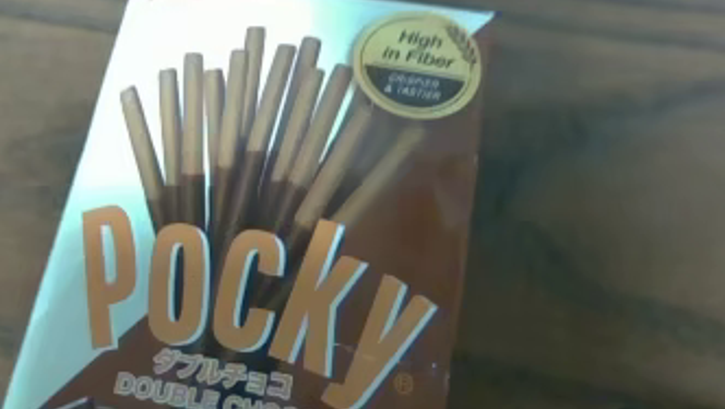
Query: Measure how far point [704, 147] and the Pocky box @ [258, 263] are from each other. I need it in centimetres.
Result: ~11.1 cm
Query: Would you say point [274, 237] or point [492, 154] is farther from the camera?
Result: Point [492, 154] is more distant.
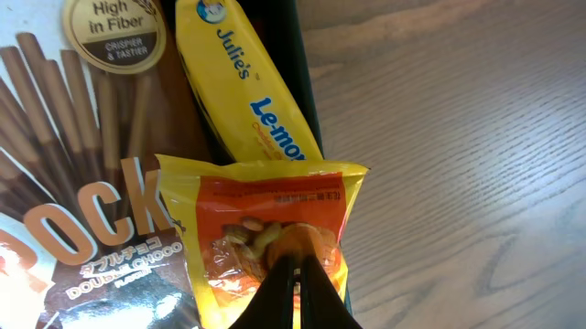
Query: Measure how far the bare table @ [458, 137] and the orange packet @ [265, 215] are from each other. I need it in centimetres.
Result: ~18.1 cm
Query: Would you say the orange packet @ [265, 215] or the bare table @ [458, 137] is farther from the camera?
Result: The bare table is more distant.
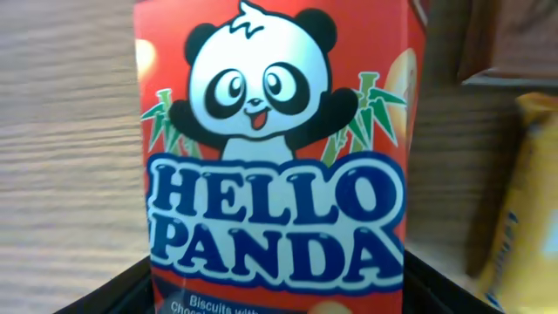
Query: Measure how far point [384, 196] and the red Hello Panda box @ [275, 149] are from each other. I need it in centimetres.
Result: ~2.6 cm
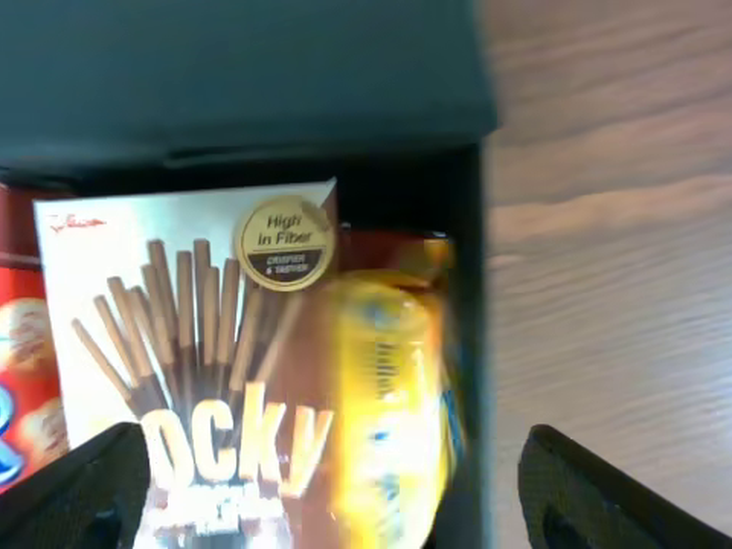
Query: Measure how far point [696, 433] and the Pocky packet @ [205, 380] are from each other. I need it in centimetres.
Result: ~23.3 cm
